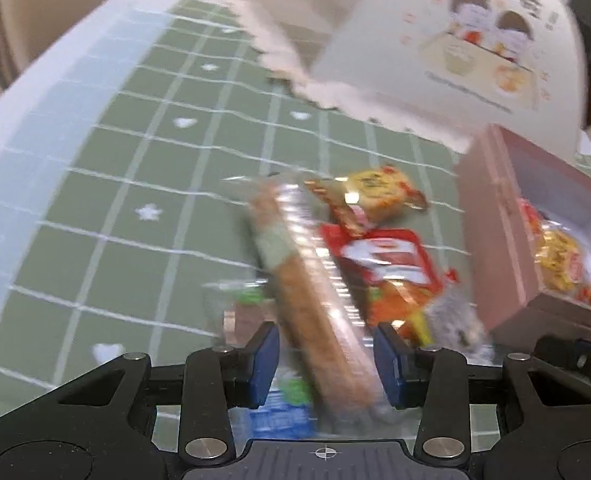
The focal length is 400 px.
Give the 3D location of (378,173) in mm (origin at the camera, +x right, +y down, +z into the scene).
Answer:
(66, -53, 312)

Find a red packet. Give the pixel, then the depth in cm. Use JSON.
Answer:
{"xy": [388, 255], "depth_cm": 26.1}

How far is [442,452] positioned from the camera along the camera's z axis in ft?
0.186

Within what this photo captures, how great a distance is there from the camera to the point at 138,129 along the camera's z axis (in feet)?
0.982

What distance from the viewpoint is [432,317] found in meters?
0.228

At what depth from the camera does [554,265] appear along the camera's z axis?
28.8cm

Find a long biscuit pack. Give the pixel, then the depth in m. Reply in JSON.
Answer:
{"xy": [312, 303], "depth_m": 0.224}

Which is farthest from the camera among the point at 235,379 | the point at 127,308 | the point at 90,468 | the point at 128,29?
the point at 128,29

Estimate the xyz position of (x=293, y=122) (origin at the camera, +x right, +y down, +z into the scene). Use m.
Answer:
(-0.003, -0.107, 0.358)

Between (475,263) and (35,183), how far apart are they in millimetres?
340

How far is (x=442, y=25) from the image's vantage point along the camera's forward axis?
1.263 feet

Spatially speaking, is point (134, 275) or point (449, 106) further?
point (449, 106)

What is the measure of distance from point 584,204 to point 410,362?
1.332 ft

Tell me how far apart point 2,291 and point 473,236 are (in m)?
0.349

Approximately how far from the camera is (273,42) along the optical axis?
439 mm

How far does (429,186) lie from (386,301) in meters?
0.164

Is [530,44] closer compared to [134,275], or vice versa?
[134,275]

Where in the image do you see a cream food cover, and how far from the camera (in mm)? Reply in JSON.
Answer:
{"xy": [458, 29], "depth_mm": 387}

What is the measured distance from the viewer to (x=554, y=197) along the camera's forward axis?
37.0 centimetres

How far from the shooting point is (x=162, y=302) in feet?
0.728
